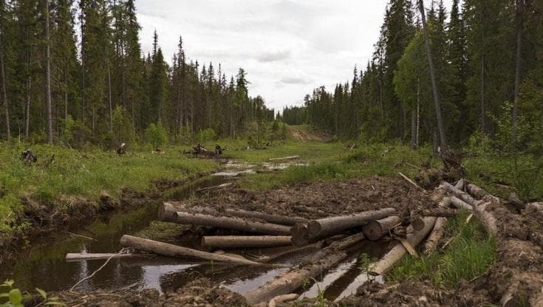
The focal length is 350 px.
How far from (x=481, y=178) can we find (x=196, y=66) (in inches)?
2818

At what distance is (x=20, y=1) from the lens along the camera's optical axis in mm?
34312

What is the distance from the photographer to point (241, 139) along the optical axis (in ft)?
210

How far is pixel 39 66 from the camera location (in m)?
22.2

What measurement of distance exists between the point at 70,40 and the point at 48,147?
16.2 m

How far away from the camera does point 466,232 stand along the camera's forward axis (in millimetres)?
8062

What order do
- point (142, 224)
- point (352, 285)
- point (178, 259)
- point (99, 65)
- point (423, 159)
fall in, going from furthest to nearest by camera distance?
1. point (99, 65)
2. point (423, 159)
3. point (142, 224)
4. point (178, 259)
5. point (352, 285)

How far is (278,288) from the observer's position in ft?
19.1

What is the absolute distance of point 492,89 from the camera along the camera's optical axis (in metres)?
28.1

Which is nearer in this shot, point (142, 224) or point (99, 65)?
point (142, 224)

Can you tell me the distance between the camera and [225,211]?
995 cm

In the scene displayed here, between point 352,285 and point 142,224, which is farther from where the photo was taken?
point 142,224

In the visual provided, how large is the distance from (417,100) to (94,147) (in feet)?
94.4

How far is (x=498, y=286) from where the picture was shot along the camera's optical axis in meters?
4.27

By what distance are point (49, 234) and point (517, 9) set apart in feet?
89.0

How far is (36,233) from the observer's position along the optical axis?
32.8 feet

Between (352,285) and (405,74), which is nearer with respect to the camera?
(352,285)

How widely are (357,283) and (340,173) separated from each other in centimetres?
1260

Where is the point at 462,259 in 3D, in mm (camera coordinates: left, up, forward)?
(-3118, -1734, 5762)

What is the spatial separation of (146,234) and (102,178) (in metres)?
5.84

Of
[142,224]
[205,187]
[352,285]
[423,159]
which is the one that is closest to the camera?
[352,285]

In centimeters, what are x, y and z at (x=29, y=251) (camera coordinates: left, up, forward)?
(604, -245, 880)

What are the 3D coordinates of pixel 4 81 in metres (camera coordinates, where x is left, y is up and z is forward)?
(24.70, 6.65, 32.53)
